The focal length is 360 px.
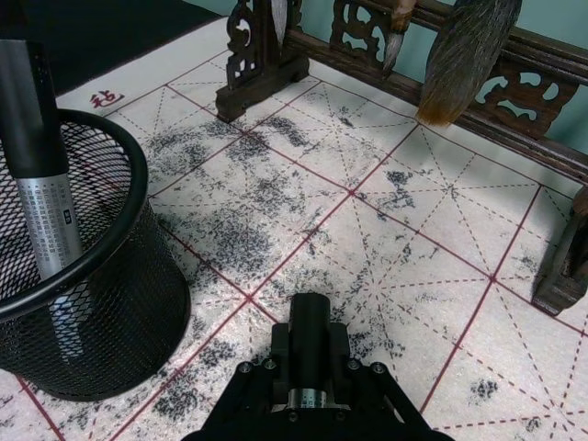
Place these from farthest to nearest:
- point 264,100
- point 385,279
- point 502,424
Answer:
1. point 264,100
2. point 385,279
3. point 502,424

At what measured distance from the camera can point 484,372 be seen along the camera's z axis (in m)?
0.176

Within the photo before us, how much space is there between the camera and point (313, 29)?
35.5 cm

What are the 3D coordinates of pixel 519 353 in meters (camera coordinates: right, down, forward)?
(0.116, 0.067, 0.182)

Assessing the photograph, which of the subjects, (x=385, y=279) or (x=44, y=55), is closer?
(x=44, y=55)

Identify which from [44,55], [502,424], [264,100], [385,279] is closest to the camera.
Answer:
[44,55]

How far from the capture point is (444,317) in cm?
19.3

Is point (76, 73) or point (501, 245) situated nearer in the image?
point (501, 245)

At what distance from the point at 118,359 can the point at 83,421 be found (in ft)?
0.136

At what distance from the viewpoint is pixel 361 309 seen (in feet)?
0.638

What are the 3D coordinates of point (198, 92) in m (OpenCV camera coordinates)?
(-0.080, -0.111, 0.311)

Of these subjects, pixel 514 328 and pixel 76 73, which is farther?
pixel 76 73

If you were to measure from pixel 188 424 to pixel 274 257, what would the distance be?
94 millimetres

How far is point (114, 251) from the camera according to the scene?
0.342ft

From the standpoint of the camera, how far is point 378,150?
10.72 inches

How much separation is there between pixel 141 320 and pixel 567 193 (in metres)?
0.281

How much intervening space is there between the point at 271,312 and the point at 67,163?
11.7 cm

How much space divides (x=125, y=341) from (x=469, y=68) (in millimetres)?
191

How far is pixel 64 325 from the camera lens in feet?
0.380

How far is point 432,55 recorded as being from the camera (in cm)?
17.7

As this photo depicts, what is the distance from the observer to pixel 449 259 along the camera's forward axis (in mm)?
215

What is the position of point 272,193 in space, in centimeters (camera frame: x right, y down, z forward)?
(-1.3, -1.8, 24.3)

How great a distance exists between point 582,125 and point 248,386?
0.307 meters
